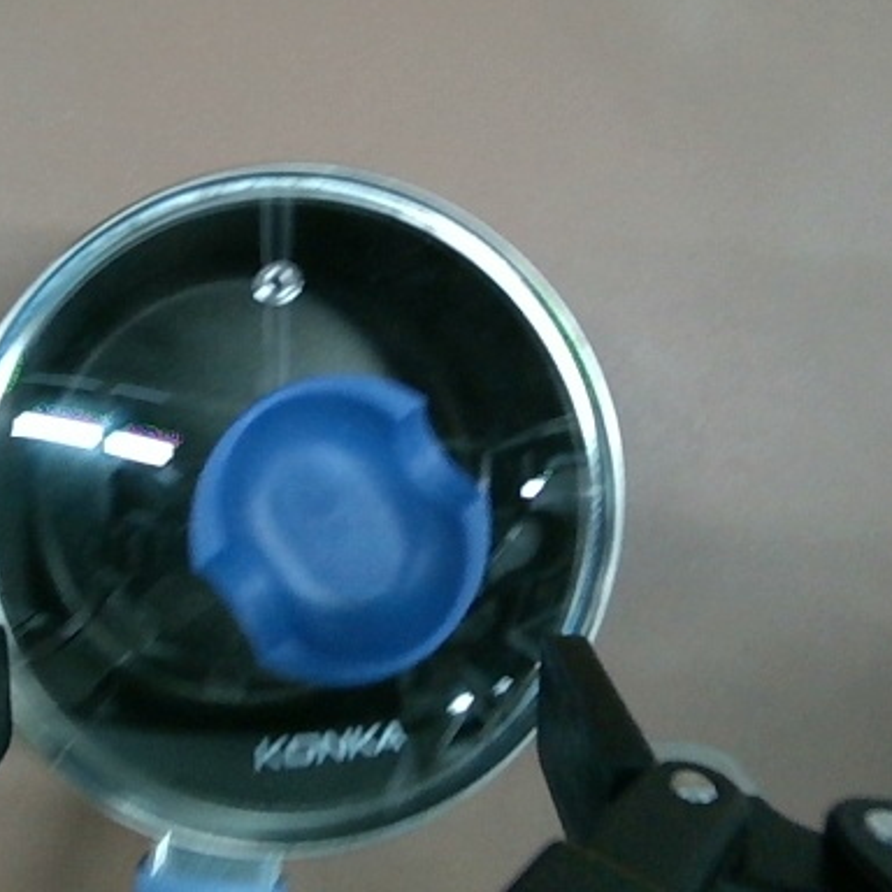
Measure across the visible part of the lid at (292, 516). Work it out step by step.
True span ≈ 16.5 cm
Edges: (123, 215), (449, 797)
Apparent span = √((449 − 123)² + (797 − 215)²) = 667 px
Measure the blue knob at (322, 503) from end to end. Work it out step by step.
True span ≈ 6.0 cm
Edges: (260, 403), (420, 659)
Apparent span = √((420 − 260)² + (659 − 403)²) = 302 px
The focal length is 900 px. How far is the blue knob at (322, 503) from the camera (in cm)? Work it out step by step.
Depth = focal length × true span ÷ apparent span = 900 × 6.0 ÷ 302 = 17.9 cm
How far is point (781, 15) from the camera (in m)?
0.367
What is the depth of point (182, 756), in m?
0.220
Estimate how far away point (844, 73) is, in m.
0.370
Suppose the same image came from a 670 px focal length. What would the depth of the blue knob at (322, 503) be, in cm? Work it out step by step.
Depth = focal length × true span ÷ apparent span = 670 × 6.0 ÷ 302 = 13.3 cm
